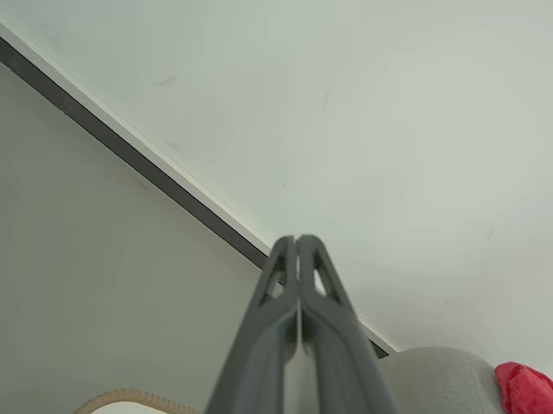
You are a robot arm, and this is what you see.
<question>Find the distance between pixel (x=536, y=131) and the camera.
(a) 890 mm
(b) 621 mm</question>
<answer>(b) 621 mm</answer>
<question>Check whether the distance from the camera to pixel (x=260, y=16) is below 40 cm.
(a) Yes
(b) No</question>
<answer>(b) No</answer>
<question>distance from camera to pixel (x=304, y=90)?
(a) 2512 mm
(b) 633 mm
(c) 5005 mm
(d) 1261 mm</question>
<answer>(b) 633 mm</answer>
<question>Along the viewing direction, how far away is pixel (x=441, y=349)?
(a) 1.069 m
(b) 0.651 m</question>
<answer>(b) 0.651 m</answer>
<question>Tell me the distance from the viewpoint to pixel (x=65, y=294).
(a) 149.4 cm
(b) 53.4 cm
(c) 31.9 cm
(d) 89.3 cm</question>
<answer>(b) 53.4 cm</answer>
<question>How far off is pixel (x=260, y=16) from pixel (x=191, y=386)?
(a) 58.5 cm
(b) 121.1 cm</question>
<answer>(a) 58.5 cm</answer>
